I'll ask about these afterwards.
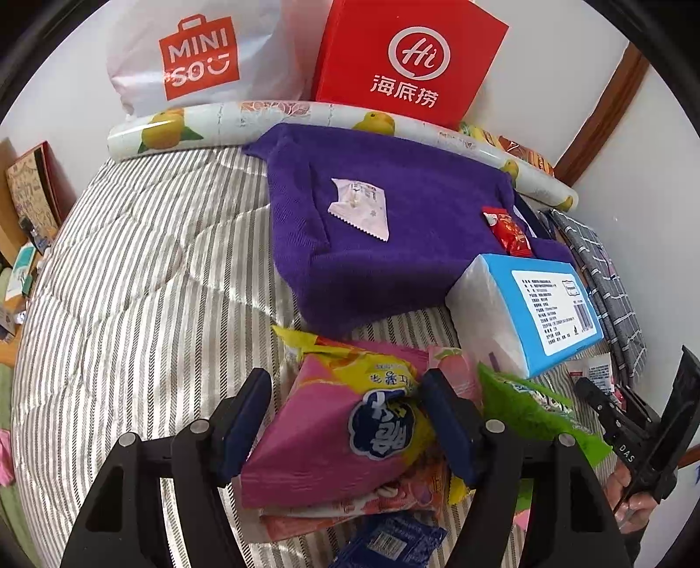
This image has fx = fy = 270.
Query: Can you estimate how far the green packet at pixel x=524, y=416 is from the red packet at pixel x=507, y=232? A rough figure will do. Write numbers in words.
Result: twenty-four centimetres
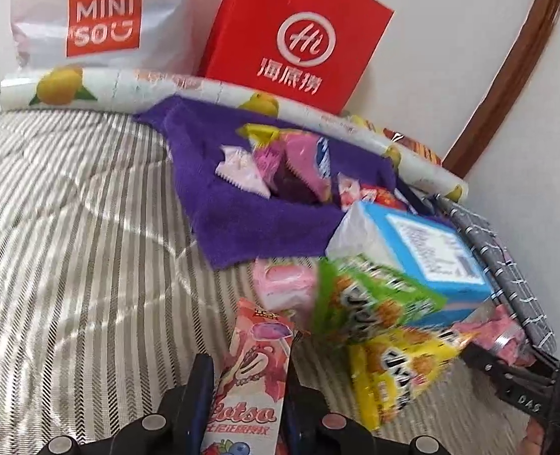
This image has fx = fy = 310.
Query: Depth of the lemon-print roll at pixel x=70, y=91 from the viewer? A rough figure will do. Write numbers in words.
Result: twenty-seven centimetres
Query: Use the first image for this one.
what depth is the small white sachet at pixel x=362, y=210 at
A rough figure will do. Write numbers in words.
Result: twenty-one centimetres
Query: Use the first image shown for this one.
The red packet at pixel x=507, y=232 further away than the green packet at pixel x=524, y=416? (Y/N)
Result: Y
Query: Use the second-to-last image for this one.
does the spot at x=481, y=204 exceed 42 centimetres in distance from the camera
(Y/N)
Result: N
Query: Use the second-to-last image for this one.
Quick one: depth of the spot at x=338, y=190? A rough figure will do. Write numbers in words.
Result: twenty-three centimetres
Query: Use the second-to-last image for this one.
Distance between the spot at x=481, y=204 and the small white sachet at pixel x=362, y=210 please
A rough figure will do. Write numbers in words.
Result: twenty centimetres
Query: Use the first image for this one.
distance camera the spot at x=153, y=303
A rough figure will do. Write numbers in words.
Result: fifteen centimetres
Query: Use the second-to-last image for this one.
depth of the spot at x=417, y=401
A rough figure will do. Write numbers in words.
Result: ten centimetres
